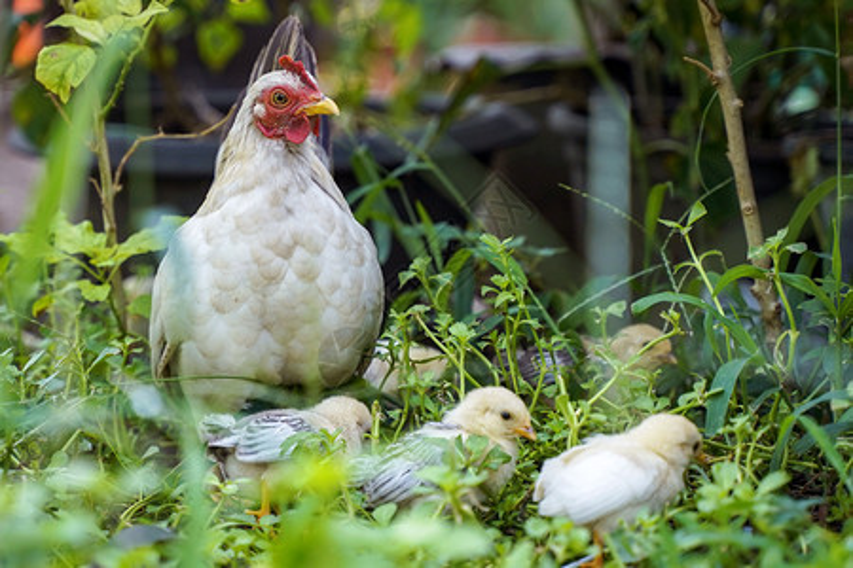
Comparing the plant stem seen at x=108, y=214 and the white chick seen at x=433, y=445, the more distant object is the plant stem.
The 3D distance between the white chick seen at x=433, y=445 and the plant stem seen at x=108, y=214 comes to 0.4 m.
The distance between the lens and the twig seen at x=162, y=137 is 1.3 m.
As far as I can tell, point x=311, y=177 is 1.2 m from the camera.
The estimated depth of point x=67, y=387 from the camera is 1.2 m.
Along the camera's viewing axis, point x=237, y=231 is 1.2 m out.
Looking through the camera, point x=226, y=216 is about 1.2 m away.
